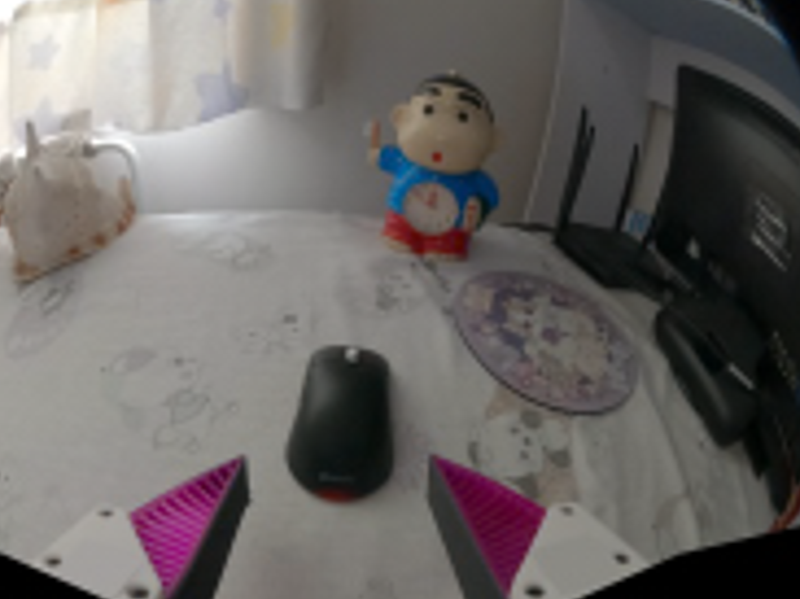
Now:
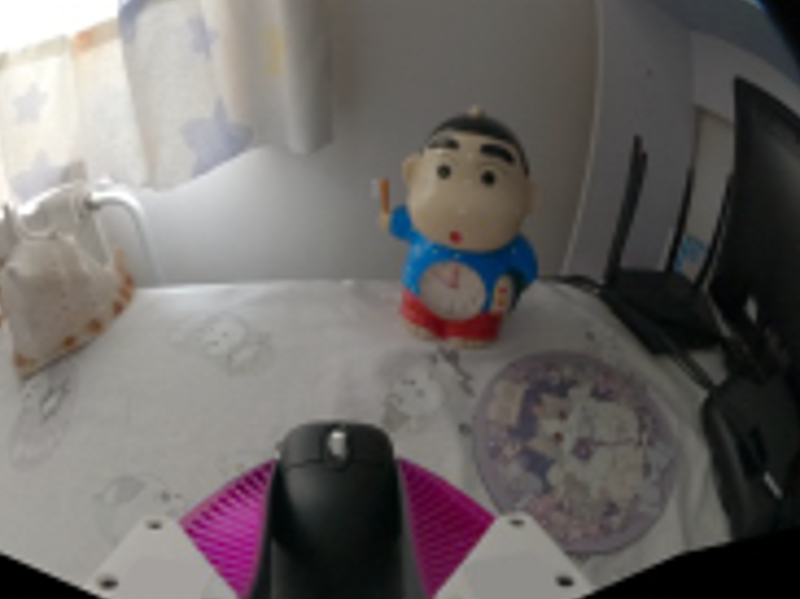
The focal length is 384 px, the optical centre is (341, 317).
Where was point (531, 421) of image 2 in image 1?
[502, 312]
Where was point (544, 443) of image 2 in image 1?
[516, 327]
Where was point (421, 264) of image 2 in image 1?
[404, 187]
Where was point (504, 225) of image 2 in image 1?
[474, 152]
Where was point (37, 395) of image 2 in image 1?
[37, 297]
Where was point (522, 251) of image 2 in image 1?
[487, 182]
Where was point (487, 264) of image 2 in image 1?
[460, 185]
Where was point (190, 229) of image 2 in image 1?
[178, 181]
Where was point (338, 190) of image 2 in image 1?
[321, 151]
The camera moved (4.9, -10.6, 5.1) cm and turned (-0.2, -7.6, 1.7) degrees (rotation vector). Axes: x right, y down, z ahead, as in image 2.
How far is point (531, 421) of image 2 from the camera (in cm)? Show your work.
Match in image 1: (502, 312)
Lens distortion: too large to triangulate
Depth ≈ 30.4 cm
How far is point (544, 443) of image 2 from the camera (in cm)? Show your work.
Match in image 1: (516, 327)
Lens distortion: too large to triangulate
Depth ≈ 28.4 cm
